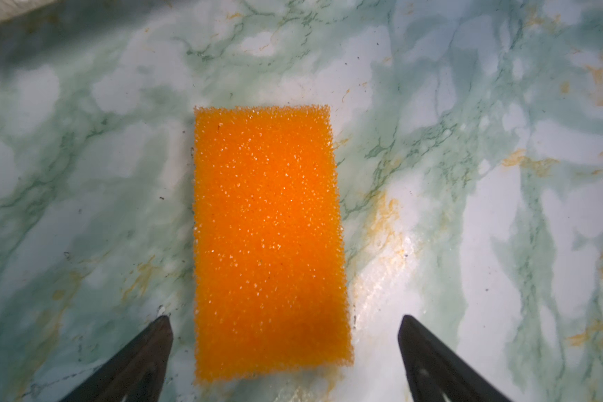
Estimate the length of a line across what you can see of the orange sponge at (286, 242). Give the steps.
Real span ≈ 6.8 cm
Opposite edges: (194, 245), (342, 241)
Span in pixels = √((342 - 194)² + (245 - 241)²) = 148 px
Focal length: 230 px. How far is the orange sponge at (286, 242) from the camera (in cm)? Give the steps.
Depth = focal length · real span / span in pixels = 230 · 6.8 / 148 = 10.6 cm
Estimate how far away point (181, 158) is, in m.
0.13
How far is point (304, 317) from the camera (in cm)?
10.5
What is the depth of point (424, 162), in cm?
14.4
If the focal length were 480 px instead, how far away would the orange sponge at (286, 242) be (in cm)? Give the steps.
Depth = focal length · real span / span in pixels = 480 · 6.8 / 148 = 22.1 cm
